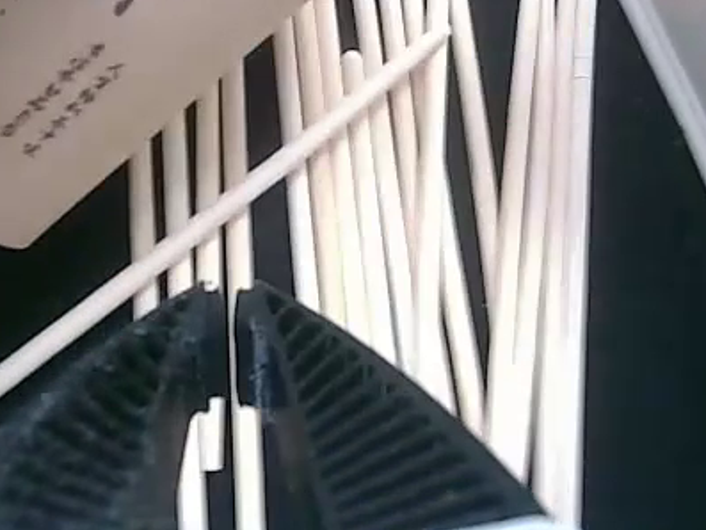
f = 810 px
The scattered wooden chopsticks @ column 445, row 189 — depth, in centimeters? In camera coordinates, the scattered wooden chopsticks @ column 445, row 189 has a depth of 20.6 centimeters.
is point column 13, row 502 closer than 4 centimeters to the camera no
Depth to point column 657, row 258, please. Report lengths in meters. The camera sees point column 657, row 258 at a depth of 0.222 meters.
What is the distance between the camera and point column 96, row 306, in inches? From the viewpoint of this photo, point column 96, row 306 is 7.3 inches away.
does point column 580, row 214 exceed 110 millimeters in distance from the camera yes
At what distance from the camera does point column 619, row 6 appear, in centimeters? Point column 619, row 6 lies at roughly 22.5 centimeters from the camera.
